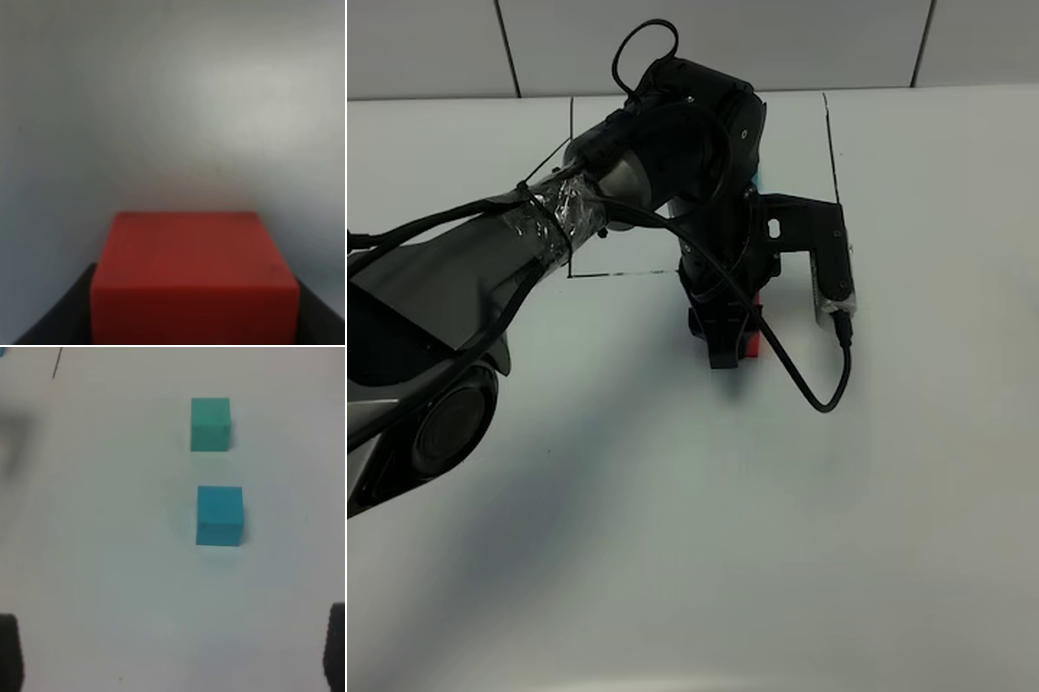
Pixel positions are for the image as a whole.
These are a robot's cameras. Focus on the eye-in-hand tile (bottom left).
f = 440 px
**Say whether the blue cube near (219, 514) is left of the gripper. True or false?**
false

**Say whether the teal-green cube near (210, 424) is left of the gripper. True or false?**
false

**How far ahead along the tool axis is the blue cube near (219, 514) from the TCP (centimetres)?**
25.0 centimetres

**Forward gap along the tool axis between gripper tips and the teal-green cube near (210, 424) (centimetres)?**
34.6 centimetres

